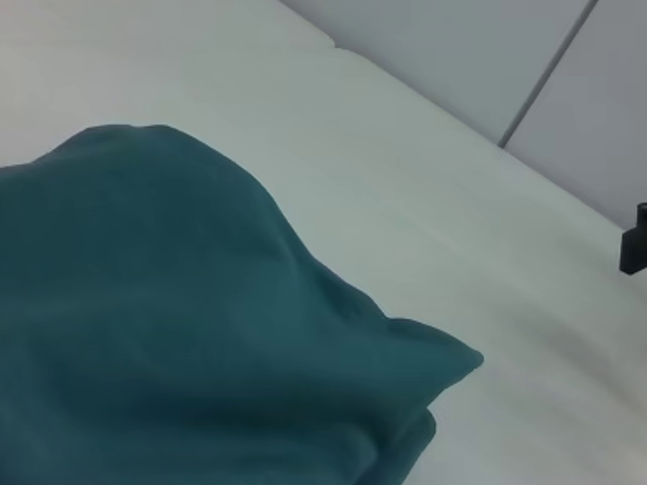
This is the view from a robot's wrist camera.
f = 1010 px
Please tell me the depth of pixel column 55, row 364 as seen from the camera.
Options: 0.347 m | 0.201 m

0.347 m

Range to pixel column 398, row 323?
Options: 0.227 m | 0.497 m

0.497 m

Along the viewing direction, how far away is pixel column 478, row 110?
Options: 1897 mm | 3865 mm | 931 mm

931 mm

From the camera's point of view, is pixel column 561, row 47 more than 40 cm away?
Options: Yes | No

Yes

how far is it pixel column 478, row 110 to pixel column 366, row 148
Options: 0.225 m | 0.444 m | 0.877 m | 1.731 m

0.225 m

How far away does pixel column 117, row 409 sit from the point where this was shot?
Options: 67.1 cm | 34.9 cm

34.9 cm

